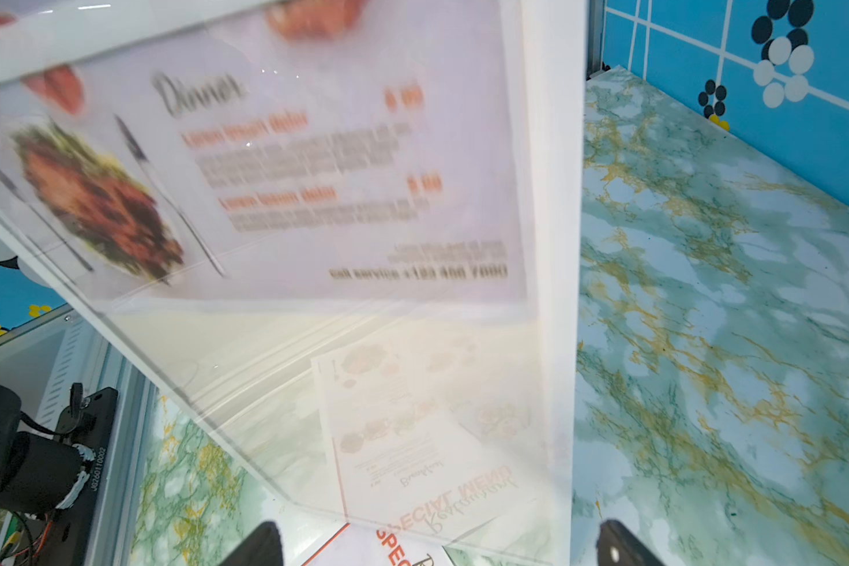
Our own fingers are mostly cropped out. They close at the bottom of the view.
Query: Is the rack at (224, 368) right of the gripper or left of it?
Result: Left.
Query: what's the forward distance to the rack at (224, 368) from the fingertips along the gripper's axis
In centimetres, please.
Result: Approximately 9.2 centimetres.
